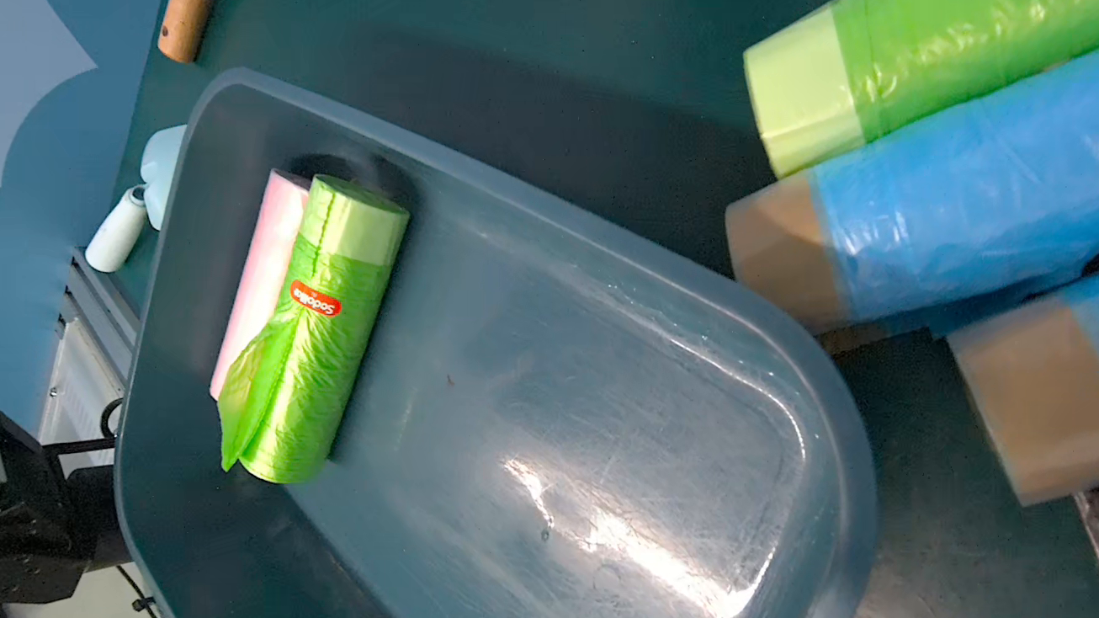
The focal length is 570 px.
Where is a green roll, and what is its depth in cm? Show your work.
Position in the image: (287, 386)
Opposite edges: (255, 475), (359, 187)
Span in the image = √((359 − 255)² + (475 − 187)²) = 306 px
Physical span ≈ 14.8 cm
Depth = focal length × physical span ÷ span in the image = 570 × 14.8 ÷ 306 = 27.6 cm
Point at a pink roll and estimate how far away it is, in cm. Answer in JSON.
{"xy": [287, 189], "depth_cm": 29.6}
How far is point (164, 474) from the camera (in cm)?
33.6
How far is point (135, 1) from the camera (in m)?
0.486
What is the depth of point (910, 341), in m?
0.183
